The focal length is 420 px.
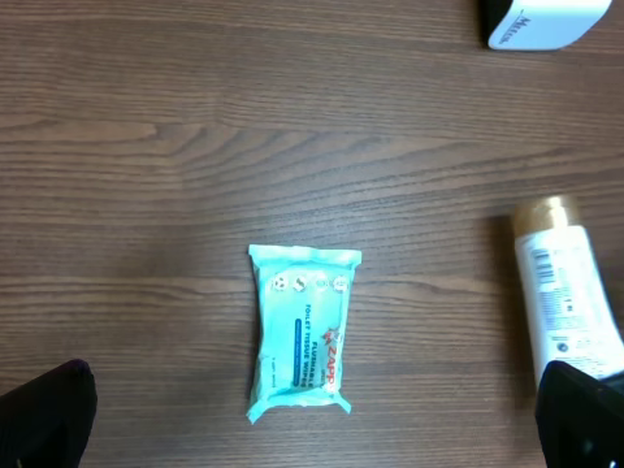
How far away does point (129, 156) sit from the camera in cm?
33.2

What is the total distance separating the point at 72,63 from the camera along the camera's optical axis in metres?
0.332

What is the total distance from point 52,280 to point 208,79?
7.82 inches

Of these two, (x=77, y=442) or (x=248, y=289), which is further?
(x=248, y=289)

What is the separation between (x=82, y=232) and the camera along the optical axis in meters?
0.321

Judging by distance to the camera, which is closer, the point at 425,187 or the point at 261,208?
the point at 261,208

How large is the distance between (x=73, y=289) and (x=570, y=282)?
373mm

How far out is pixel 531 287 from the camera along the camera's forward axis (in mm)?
330

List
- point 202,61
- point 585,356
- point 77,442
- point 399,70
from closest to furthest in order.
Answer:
point 77,442 < point 585,356 < point 202,61 < point 399,70

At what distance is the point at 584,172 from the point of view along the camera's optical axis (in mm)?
392

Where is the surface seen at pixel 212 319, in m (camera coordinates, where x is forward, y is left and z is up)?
(0.330, 0.078, -0.067)

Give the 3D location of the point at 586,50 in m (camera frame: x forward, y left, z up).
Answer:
(0.406, -0.266, 0.178)

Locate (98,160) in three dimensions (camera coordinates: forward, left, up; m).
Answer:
(0.328, 0.167, 0.057)

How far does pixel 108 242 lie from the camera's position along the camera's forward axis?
324 mm

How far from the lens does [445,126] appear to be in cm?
37.5

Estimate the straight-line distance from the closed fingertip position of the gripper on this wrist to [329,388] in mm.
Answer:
224

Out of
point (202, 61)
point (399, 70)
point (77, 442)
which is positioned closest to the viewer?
point (77, 442)

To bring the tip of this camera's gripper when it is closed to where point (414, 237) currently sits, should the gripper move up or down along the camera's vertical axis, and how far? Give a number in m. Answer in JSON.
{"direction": "up", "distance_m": 0.031}

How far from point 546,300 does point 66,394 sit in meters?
0.328

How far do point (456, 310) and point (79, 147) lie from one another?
13.16 inches

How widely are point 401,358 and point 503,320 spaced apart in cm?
9.9

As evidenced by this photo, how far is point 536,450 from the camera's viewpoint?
361 mm

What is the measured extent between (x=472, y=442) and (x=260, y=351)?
0.652 ft

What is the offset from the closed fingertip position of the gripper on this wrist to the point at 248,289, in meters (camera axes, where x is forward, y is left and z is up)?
(0.241, 0.049, -0.010)

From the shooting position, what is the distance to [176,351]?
1.062ft

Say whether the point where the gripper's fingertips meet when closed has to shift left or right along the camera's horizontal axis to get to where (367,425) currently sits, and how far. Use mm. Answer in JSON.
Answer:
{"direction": "right", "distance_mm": 46}

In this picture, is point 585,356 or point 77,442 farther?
point 585,356
